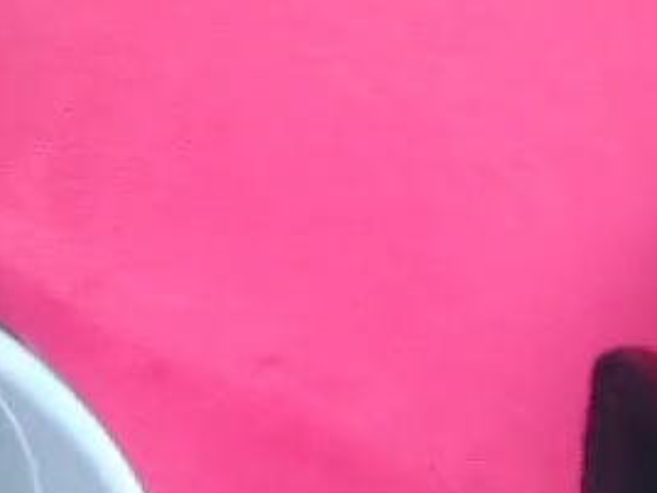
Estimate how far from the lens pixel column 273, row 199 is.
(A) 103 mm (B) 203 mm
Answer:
(B)
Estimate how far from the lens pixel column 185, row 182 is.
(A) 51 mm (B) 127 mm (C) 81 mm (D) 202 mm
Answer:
(D)
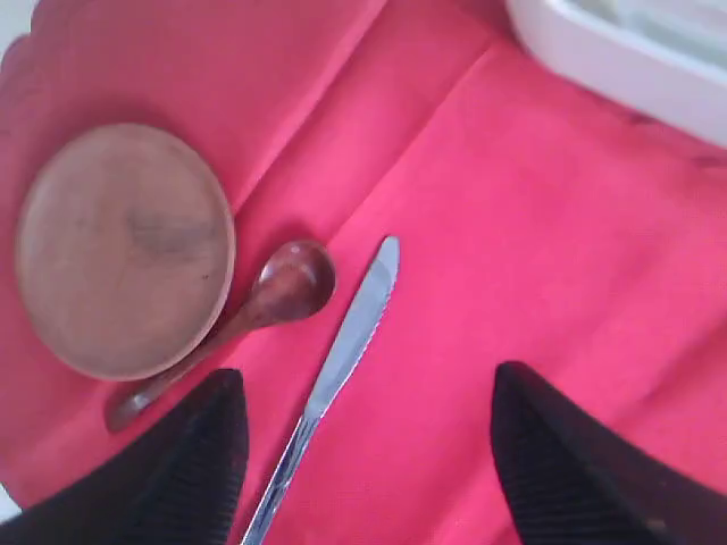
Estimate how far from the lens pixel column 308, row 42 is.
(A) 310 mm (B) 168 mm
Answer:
(A)
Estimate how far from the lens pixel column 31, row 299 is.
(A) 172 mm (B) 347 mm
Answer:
(B)
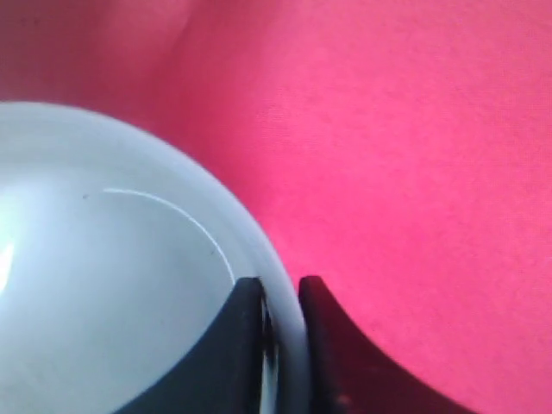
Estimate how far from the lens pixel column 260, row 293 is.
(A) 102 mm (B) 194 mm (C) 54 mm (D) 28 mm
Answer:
(A)
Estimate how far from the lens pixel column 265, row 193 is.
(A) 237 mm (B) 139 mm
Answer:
(B)
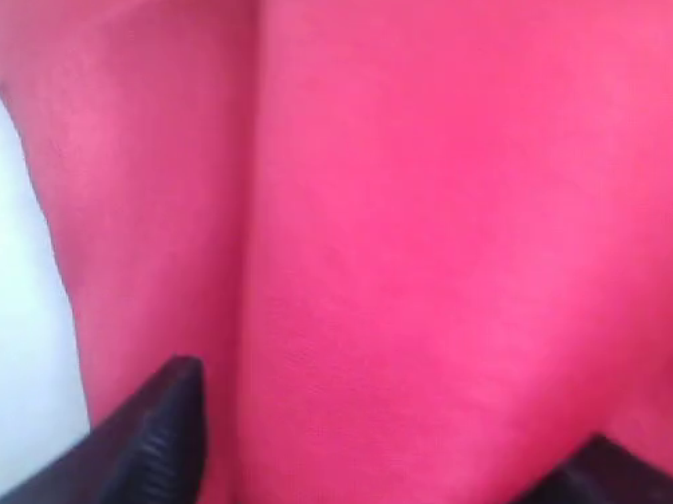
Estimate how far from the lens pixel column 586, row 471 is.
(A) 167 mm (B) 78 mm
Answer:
(B)
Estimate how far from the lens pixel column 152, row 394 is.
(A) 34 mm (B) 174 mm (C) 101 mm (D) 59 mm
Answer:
(C)
